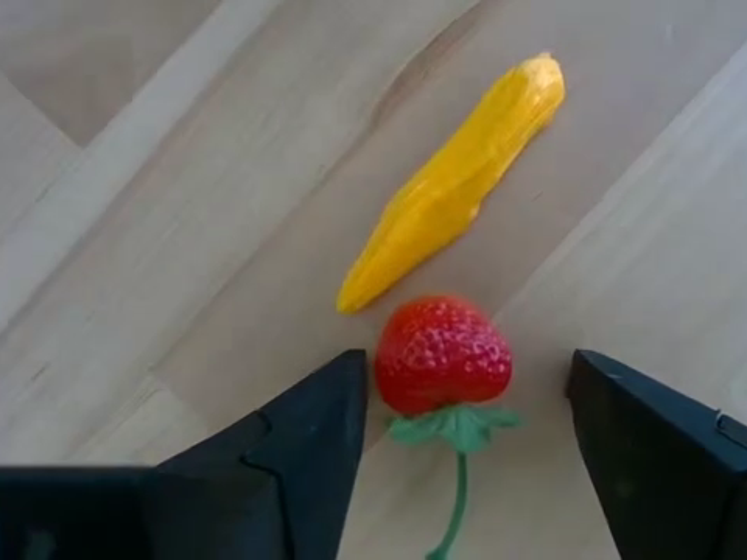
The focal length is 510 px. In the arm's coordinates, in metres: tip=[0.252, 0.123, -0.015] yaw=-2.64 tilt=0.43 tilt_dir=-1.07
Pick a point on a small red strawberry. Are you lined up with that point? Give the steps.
Small red strawberry: at (441, 357)
Where the gripper would land: (457, 373)
Gap right in the image ≈ -0.005 m
Gap up in the image ≈ 0.005 m
Image right, in the arm's axes = (cos(yaw), sin(yaw)) = (cos(-2.64), sin(-2.64)) = (-0.877, -0.481)
Image up, in the arm's axes = (-sin(yaw), cos(yaw)) = (0.481, -0.877)
Move = gap right × image right + gap up × image up = -0.005 × (-0.877, -0.481) + 0.005 × (0.481, -0.877) = (0.007, -0.002) m
Goal = tip + move = (0.252, 0.123) + (0.007, -0.002) = (0.259, 0.121) m
Length of the move = √(0.007² + (-0.002)²) = 0.007 m
Lined up (within 0.02 m)? 0.007 < 0.02, so yes
